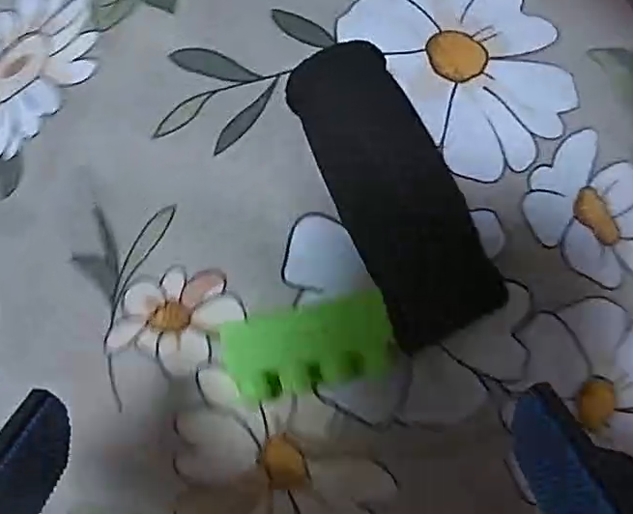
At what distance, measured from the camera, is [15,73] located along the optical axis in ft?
0.665

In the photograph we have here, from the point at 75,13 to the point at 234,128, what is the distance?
0.090 meters

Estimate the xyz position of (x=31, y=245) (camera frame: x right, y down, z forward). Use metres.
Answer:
(-0.095, -0.003, 0.182)

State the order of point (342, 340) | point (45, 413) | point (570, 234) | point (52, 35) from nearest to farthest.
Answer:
1. point (45, 413)
2. point (342, 340)
3. point (570, 234)
4. point (52, 35)

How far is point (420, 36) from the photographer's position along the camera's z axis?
18.9cm

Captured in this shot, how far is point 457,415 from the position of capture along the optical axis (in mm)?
159

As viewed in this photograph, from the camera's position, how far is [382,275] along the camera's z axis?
15.3 cm

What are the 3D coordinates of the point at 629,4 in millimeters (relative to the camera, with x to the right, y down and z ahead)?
(125, -98, 195)

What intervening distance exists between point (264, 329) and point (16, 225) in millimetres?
100

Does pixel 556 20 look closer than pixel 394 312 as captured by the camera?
No

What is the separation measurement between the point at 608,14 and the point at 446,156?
0.094 m

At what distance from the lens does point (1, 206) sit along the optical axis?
0.187 m

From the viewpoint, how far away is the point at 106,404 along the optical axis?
6.50 inches

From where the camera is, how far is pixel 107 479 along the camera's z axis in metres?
0.158

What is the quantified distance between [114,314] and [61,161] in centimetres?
6.0

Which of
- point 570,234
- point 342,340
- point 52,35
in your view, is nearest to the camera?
point 342,340

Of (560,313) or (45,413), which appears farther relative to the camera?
(560,313)

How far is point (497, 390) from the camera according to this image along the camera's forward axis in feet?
0.526

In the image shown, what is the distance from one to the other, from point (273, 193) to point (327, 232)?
0.83 inches

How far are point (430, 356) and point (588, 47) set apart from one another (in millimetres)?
123

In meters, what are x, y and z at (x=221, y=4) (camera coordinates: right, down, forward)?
(-0.034, -0.093, 0.201)

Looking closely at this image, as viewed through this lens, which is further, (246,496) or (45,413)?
(246,496)

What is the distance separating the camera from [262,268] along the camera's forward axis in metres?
0.176
